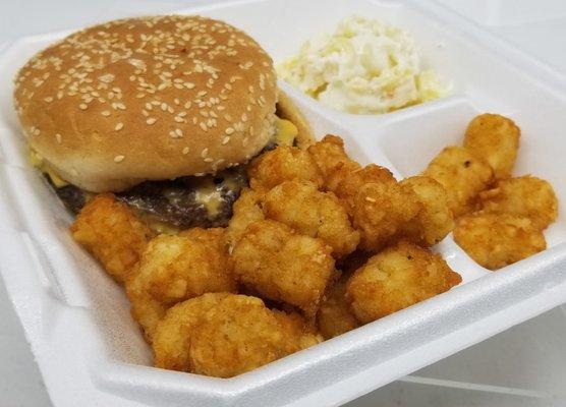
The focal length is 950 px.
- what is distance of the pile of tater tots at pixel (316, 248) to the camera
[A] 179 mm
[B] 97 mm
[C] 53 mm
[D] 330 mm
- D
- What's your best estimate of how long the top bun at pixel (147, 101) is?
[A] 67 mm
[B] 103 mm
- B
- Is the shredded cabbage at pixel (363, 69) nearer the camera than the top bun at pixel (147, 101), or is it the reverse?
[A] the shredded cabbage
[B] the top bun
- B
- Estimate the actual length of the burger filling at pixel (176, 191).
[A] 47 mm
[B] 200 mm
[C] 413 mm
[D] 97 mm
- D
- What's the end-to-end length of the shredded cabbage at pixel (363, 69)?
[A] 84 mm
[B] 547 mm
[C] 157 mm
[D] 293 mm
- A
